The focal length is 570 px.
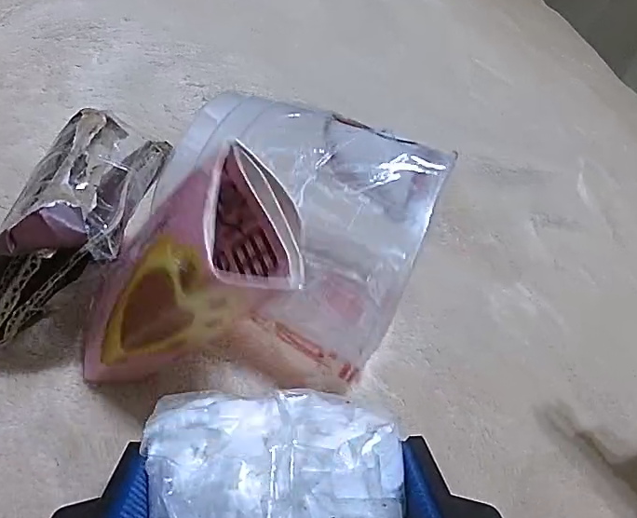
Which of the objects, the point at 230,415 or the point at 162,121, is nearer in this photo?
the point at 230,415

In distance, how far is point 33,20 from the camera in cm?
21.7

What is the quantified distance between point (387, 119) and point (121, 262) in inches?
8.04

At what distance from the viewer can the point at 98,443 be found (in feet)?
0.422

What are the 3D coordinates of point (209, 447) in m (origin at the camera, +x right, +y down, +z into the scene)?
(-0.020, 0.035, 0.101)

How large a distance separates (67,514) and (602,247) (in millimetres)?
344

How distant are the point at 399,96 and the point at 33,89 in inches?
7.85

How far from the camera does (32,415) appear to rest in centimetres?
12.5

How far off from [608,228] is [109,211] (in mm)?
347

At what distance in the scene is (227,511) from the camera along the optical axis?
0.309 ft

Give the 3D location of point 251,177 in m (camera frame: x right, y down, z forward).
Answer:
(-0.014, -0.018, 0.123)

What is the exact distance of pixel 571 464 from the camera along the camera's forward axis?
0.653 feet

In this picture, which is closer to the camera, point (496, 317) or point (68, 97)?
point (68, 97)

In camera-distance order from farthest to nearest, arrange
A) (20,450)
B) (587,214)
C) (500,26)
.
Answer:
(500,26)
(587,214)
(20,450)

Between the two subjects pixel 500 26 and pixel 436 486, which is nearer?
pixel 436 486

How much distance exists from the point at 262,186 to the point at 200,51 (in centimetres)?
16.0

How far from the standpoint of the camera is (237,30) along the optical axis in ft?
0.923

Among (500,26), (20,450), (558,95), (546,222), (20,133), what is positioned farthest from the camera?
(500,26)

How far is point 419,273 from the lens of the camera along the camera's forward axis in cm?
22.9

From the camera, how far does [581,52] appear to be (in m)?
0.740

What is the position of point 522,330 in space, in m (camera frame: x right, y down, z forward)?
(0.089, 0.030, 0.238)

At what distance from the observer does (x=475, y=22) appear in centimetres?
52.9

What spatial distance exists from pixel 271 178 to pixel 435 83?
0.270m
